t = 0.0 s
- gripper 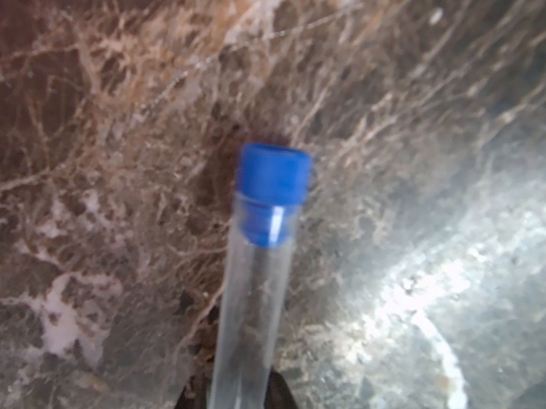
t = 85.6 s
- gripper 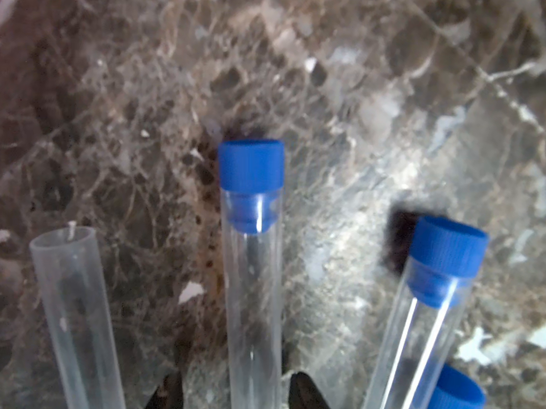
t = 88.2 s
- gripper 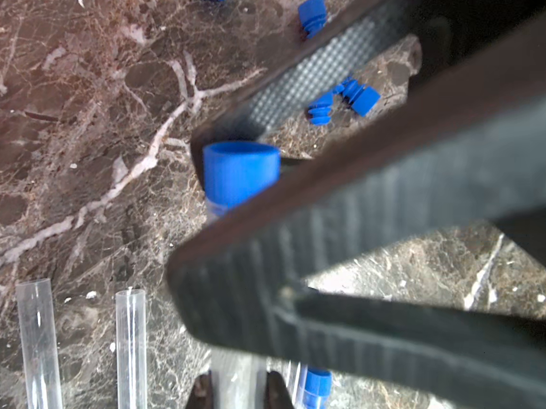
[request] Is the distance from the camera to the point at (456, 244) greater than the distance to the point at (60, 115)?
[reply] Yes.
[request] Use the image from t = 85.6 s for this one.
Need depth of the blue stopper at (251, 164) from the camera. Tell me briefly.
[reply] The depth is 70 mm.
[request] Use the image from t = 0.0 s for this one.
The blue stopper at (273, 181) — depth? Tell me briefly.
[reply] The depth is 74 mm.
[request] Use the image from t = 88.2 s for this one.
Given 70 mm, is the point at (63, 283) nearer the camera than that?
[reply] No.
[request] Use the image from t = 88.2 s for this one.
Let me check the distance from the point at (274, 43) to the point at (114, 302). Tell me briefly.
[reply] My estimate is 173 mm.
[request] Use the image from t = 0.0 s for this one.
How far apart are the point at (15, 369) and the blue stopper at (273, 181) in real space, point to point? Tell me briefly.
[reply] 99 mm or so.
